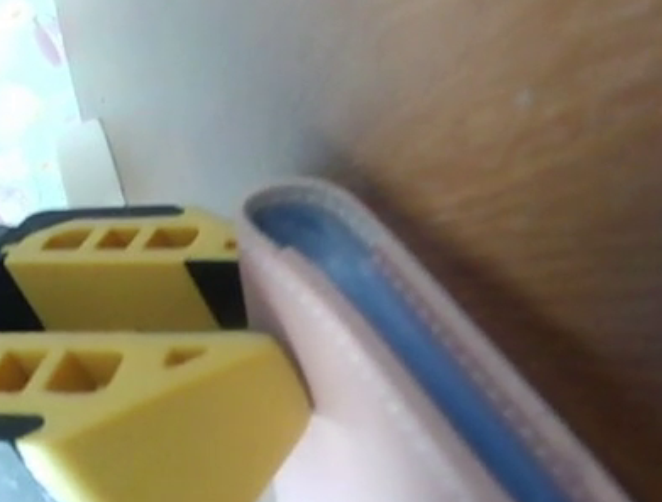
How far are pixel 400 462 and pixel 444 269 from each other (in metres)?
0.025

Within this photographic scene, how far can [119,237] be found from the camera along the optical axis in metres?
0.138

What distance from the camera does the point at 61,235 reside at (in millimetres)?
138

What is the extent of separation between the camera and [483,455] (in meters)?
0.075

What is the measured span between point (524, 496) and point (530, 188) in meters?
0.033

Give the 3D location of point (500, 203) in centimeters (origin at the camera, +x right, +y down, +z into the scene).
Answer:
(1.8, -0.5, 7.3)

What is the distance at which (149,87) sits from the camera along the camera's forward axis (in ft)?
0.814

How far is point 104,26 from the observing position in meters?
0.328

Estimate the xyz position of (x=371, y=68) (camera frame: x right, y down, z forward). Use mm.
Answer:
(5, -24, 91)

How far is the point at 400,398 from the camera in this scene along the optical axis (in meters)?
0.080

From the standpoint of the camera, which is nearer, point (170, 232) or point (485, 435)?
point (485, 435)

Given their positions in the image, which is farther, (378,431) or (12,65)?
(12,65)

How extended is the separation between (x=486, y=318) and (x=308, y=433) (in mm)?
39

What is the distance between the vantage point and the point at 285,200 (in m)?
0.103

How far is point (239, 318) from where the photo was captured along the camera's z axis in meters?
0.125

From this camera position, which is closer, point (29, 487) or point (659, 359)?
point (659, 359)

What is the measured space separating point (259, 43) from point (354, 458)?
76mm
